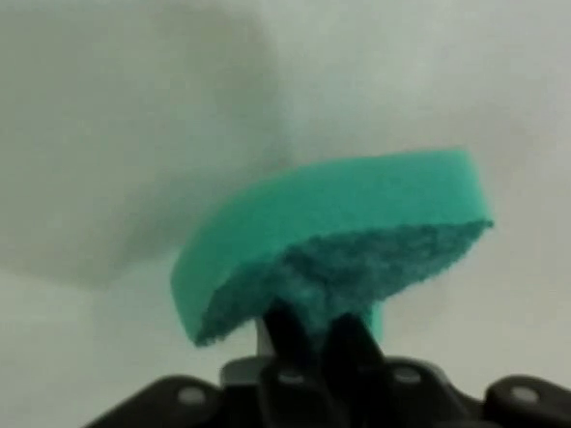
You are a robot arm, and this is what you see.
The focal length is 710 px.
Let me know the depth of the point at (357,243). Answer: 13.9 centimetres
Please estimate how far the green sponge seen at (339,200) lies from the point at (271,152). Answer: 3.5 centimetres
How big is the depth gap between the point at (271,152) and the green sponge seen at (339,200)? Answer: 3.0 centimetres
